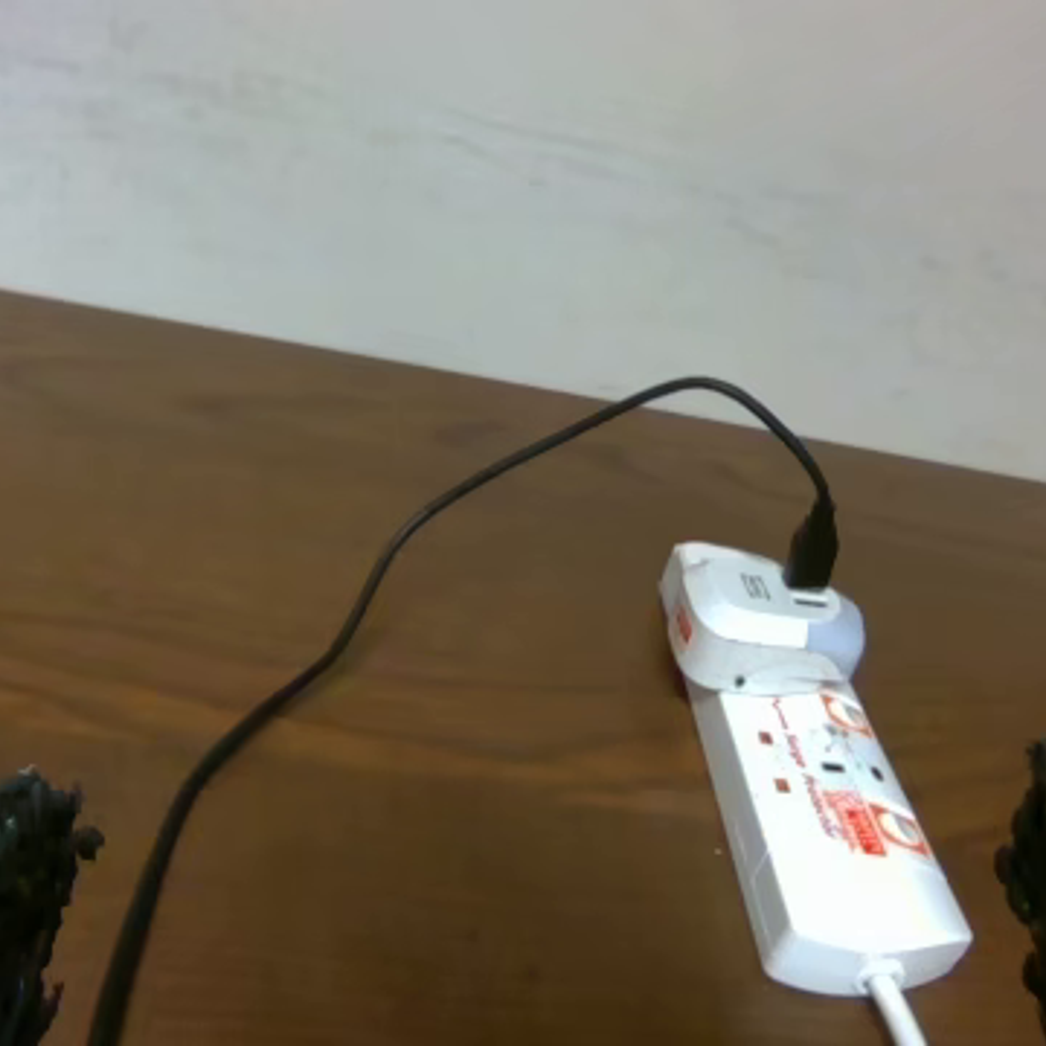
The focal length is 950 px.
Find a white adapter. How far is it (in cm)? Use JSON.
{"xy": [855, 913], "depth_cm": 27.0}
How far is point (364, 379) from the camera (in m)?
0.577
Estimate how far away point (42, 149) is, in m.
0.530
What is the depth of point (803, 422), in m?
0.643
